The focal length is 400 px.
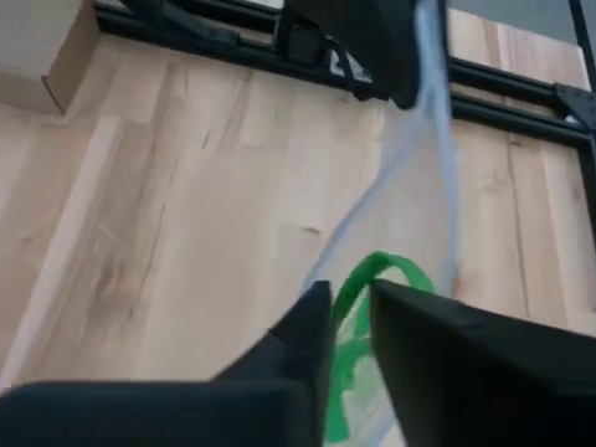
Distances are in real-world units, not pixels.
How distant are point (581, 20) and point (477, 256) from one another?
2154 millimetres

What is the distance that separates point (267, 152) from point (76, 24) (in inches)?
7.92

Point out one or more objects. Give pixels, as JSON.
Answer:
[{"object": "green rubber band", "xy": [378, 268]}]

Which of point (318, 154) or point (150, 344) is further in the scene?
point (318, 154)

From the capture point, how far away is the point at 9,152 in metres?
0.352

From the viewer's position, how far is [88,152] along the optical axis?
36.6 cm

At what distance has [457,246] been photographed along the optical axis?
0.403 m

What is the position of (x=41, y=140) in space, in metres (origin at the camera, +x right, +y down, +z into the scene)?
(-0.227, -0.073, 0.362)

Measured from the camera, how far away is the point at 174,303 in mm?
331

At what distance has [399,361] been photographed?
2.89 inches

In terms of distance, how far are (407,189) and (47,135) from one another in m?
0.346

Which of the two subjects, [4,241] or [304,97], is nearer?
[4,241]

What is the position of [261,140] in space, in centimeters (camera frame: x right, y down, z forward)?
(-3.6, -8.3, 40.6)

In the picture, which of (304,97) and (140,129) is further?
(304,97)

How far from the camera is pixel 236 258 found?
1.164 ft

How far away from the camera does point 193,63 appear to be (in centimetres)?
42.5

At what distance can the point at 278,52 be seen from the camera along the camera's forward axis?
422mm

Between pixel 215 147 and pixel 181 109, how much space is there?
5.3 cm
